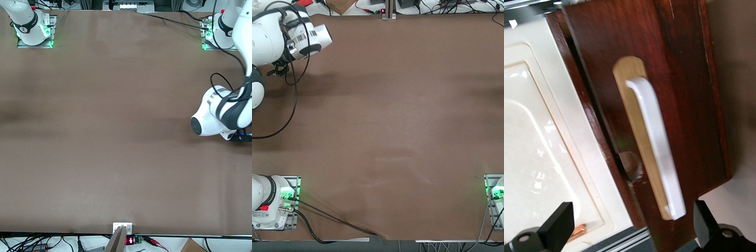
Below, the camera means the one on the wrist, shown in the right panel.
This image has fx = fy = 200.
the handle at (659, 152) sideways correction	right: 0.9 inches
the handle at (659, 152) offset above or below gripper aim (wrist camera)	up: 0.9 inches
